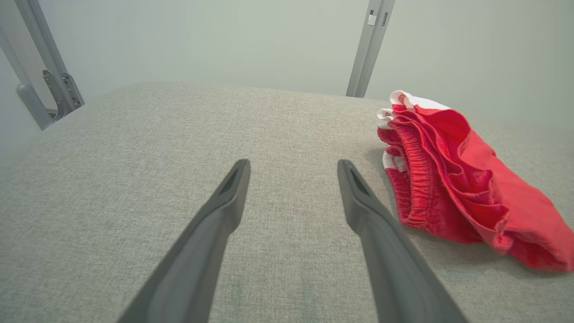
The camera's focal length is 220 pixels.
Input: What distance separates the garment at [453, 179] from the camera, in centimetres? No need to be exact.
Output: About 16 centimetres.
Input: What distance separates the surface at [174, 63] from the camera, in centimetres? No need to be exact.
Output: About 71 centimetres.
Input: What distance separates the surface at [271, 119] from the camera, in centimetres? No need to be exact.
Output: About 32 centimetres.
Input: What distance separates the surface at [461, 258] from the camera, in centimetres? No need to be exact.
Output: About 18 centimetres.
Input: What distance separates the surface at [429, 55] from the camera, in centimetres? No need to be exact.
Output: About 68 centimetres.
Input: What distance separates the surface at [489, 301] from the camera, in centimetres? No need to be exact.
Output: About 16 centimetres.
